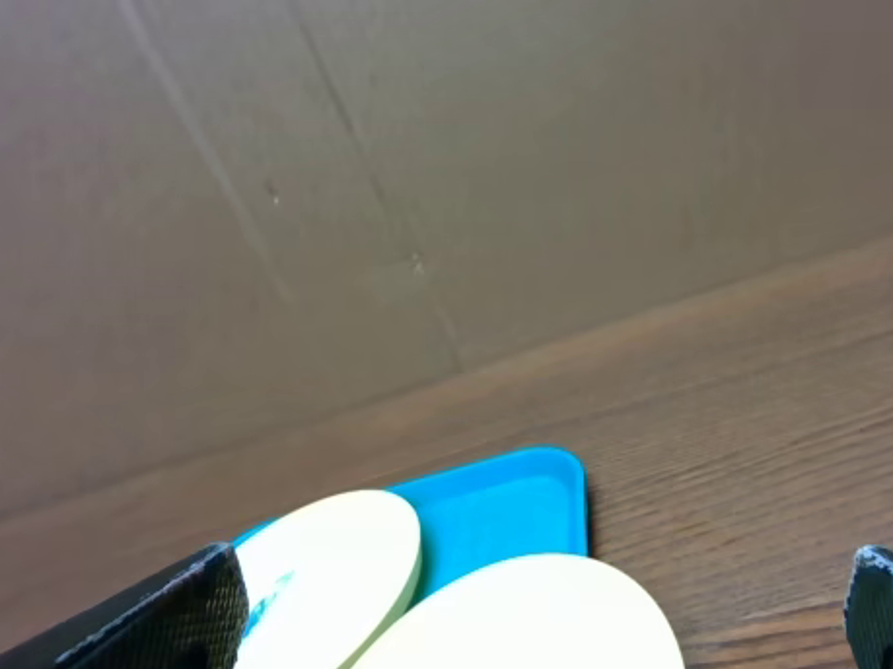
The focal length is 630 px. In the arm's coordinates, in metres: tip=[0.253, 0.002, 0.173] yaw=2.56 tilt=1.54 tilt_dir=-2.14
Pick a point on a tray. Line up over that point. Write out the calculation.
Tray: at (510, 496)
Going straight down, the gripper lands: below the image
Error right in the image ≈ -0.093 m
Error up in the image ≈ 0.265 m
Image right, in the arm's axes = (cos(yaw), sin(yaw)) = (cos(2.56), sin(2.56)) = (-0.836, 0.549)
Image up, in the arm's axes = (-sin(yaw), cos(yaw)) = (-0.549, -0.836)
Move = error right × image right + error up × image up = -0.093 × (-0.836, 0.549) + 0.265 × (-0.549, -0.836) = (-0.068, -0.273) m
Target = tip + move = (0.253, 0.002) + (-0.068, -0.273) = (0.185, -0.271) m
Distance to move = √((-0.068)² + (-0.273)²) = 0.281 m
Lined up before moving (within 0.02 m)? 0.281 ≥ 0.02, so no
